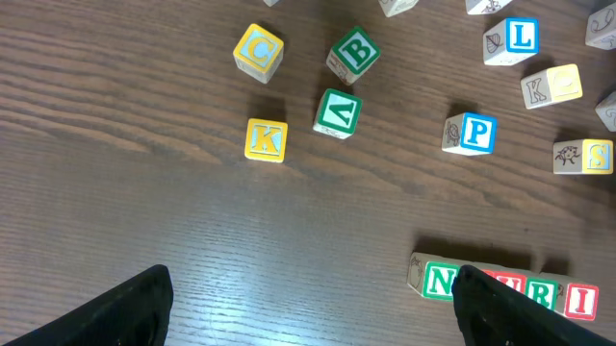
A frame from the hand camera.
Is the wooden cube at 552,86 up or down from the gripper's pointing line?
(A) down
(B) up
B

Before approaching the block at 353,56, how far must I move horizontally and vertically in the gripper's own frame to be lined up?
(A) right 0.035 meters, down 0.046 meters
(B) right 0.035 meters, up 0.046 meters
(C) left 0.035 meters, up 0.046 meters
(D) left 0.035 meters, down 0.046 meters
B

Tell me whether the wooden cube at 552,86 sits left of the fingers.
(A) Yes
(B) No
B

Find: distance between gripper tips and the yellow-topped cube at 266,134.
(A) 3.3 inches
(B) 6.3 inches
B

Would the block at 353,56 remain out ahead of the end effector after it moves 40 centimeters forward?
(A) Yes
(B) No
B

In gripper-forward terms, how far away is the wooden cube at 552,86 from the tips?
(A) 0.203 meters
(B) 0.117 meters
A

